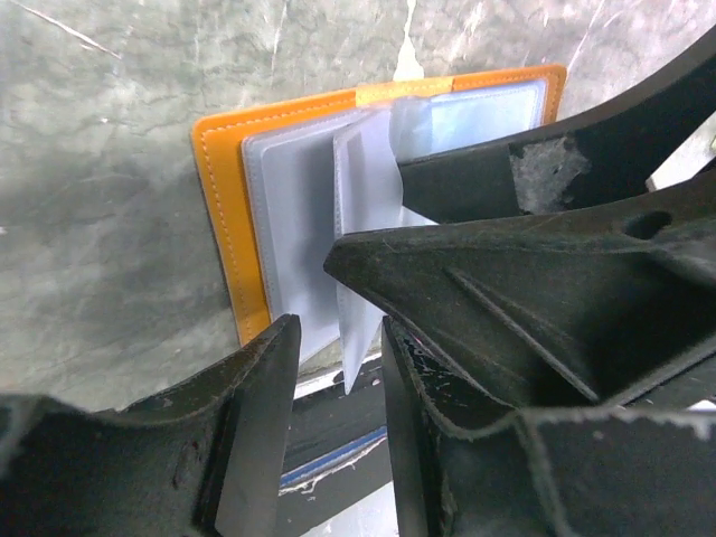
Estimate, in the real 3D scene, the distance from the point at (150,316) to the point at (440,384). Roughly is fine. About 10 centimeters.
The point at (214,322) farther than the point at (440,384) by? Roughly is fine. About 7 centimeters.
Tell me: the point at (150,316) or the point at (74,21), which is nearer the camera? The point at (74,21).
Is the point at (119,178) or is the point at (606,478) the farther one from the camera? The point at (119,178).
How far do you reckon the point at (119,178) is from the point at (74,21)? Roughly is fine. About 4 centimeters.
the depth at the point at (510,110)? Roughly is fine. About 20 centimeters.
